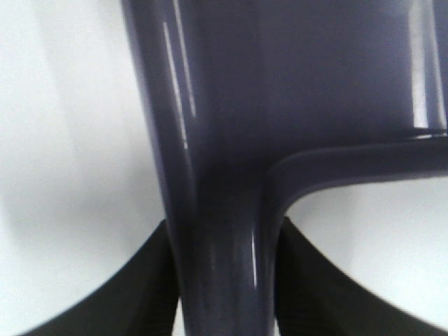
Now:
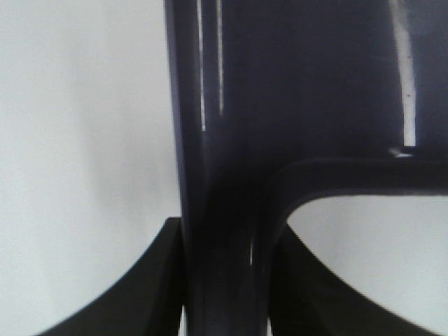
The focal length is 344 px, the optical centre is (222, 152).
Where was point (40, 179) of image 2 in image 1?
out of view
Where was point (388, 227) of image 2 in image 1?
[389, 225]
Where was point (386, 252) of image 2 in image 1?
[385, 255]
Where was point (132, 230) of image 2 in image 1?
[50, 243]
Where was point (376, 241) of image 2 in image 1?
[374, 243]
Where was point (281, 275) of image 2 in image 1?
on the gripper
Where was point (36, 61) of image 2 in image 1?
out of view
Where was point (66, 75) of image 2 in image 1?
out of view
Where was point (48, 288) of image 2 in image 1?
out of view
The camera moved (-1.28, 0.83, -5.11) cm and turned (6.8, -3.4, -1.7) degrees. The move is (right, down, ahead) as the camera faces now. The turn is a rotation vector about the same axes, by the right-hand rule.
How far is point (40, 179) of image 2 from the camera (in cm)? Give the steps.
Same point in image 1: out of view, so can't triangulate
Depth ≈ 18.6 cm
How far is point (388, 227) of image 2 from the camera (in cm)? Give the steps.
Same point in image 1: (389, 225)
Lens distortion: small
Without the rotation = (389, 225) rotated by (-6.8, 3.4, 1.7) degrees = (418, 278)
Disparity in y = 278 - 227 = 51 px
Pixels from centre = 278 - 152 = 126 px
Depth = (focal length * move down - pixels from centre * move ahead) / disparity = (344 * 0.83 - 126 * (-5.11)) / 51 = (285.52 - (-643.86)) / 51 = 929.38 / 51 = 18.2 cm
